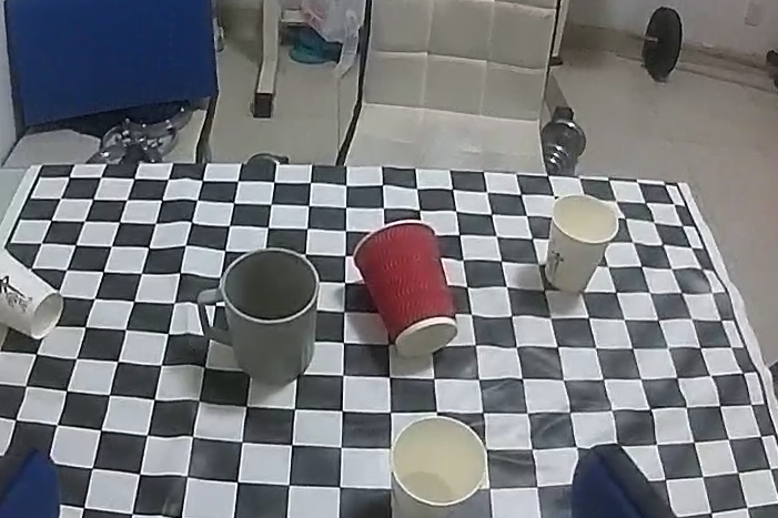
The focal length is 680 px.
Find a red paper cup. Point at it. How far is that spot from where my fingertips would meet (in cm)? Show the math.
Where the fingertips would meet: pixel (309, 434), depth ≈ 13.1 cm
Red paper cup: pixel (402, 257), depth ≈ 65.1 cm
Forward = object depth − fingertip depth = 65.1 − 13.1 = 52.0 cm
Right of the fingertips ≈ 8.8 cm
Down from the fingertips ≈ -3.4 cm
Total distance = √(forward² + right² + down²) = √(52.0² + 8.8² + (-3.4)²) = 52.8 cm
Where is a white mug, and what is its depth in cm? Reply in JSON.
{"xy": [7, 292], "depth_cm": 63.8}
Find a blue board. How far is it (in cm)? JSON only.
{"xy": [118, 42], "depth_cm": 137.4}
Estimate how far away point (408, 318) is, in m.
0.626
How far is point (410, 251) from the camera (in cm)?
65.3
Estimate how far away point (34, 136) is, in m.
1.414
